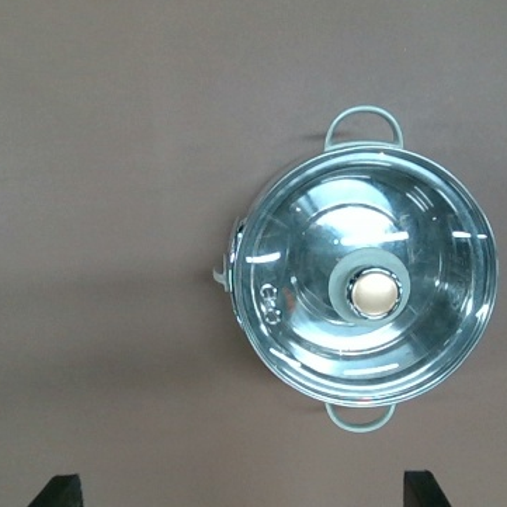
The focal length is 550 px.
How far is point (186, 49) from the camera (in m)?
0.584
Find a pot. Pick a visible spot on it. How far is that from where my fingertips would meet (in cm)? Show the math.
Where the fingertips would meet: pixel (244, 482), depth ≈ 16.4 cm
Pot: pixel (358, 275), depth ≈ 44.9 cm
Forward = object depth - fingertip depth = 44.9 - 16.4 = 28.5 cm
Right of the fingertips ≈ 7.6 cm
Down from the fingertips ≈ -6.7 cm
Distance = √(forward² + right² + down²) = √(28.5² + 7.6² + (-6.7)²) = 30.2 cm
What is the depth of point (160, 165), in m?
0.605
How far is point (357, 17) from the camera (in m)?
0.578
